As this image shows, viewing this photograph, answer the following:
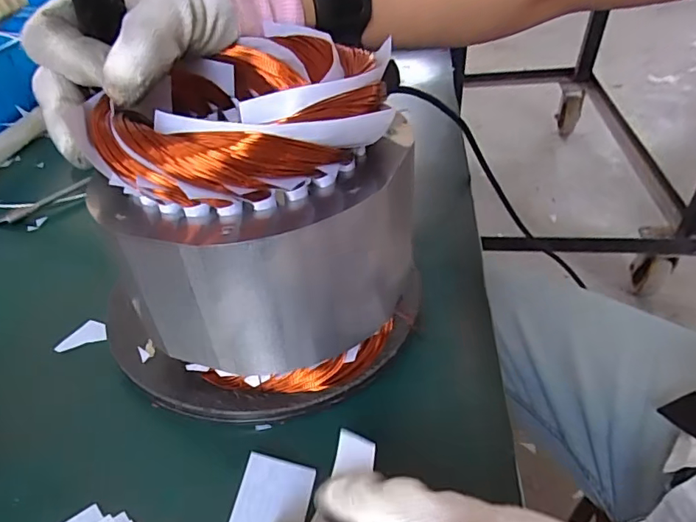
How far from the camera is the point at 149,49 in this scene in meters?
0.21

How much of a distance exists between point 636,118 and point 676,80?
0.18 meters

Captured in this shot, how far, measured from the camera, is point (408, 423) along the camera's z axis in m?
0.25

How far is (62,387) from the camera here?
27.4 centimetres

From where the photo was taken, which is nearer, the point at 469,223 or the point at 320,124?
the point at 320,124

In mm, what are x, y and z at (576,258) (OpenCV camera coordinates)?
(580, 3, 1428)

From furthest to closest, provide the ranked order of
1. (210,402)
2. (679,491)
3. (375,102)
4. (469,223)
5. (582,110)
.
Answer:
(582,110), (469,223), (679,491), (210,402), (375,102)

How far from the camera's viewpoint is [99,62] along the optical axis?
0.21 m

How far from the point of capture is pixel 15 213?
16.25 inches

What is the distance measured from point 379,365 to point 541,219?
166.0 centimetres

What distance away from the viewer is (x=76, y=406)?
26.3 centimetres

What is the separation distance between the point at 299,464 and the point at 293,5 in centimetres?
24.0

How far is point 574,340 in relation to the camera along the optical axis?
20.41 inches

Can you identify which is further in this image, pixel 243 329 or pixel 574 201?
pixel 574 201

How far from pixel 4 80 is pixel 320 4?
46.4 cm

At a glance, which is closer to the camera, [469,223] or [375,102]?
[375,102]

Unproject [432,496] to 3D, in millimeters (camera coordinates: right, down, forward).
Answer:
(26, 77, 163)

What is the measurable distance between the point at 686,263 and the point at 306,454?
4.940 ft

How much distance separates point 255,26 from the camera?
267mm

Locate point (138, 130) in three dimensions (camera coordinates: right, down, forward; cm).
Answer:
(-8.0, -4.9, 18.7)

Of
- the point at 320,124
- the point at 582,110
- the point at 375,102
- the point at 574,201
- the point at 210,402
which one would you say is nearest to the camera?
the point at 320,124

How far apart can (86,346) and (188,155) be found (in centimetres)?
18.7

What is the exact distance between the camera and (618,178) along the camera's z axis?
1.84 m
